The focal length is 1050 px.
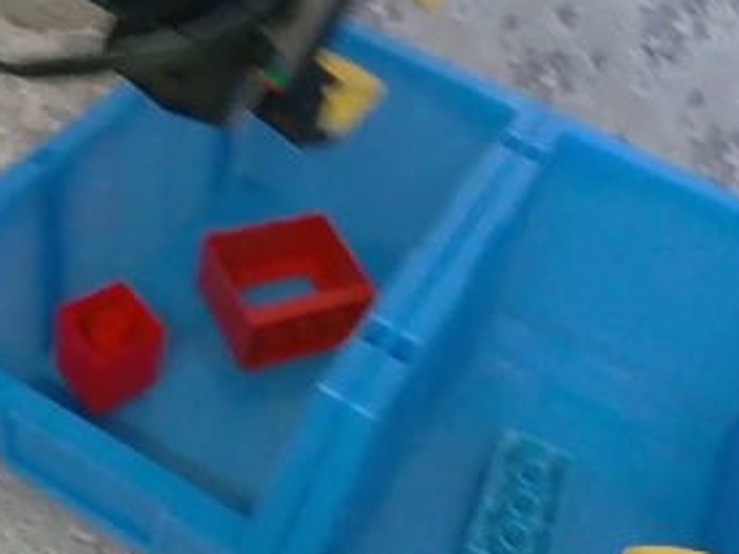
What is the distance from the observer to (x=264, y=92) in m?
0.31

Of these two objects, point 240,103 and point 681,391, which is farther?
point 681,391

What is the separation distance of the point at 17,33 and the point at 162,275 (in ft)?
0.72

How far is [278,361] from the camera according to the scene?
48.0 cm

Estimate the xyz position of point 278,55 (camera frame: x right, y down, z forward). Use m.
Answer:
(-0.026, -0.064, 0.297)

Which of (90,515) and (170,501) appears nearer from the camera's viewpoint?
(170,501)

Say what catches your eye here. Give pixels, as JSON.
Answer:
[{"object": "bin", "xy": [253, 490]}]

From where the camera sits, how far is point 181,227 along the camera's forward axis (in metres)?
0.52

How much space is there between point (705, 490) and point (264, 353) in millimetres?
207

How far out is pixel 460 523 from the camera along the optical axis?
0.44m

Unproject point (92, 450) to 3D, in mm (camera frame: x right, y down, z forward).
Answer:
(-98, 61, 368)

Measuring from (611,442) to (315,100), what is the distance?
0.25m

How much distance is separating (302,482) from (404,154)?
211 mm

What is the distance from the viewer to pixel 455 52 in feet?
2.14

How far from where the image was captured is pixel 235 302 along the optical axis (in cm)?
46.5

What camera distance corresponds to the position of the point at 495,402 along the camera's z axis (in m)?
0.49

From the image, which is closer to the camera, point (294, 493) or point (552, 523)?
point (294, 493)

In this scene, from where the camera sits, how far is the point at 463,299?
0.41 m
